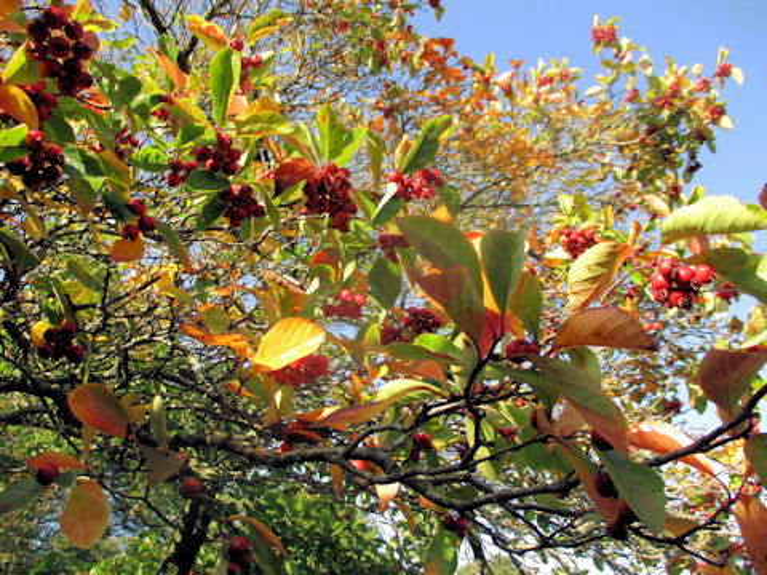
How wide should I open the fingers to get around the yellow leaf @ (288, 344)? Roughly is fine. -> 31 millimetres
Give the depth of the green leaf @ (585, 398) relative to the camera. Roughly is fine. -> 340 millimetres
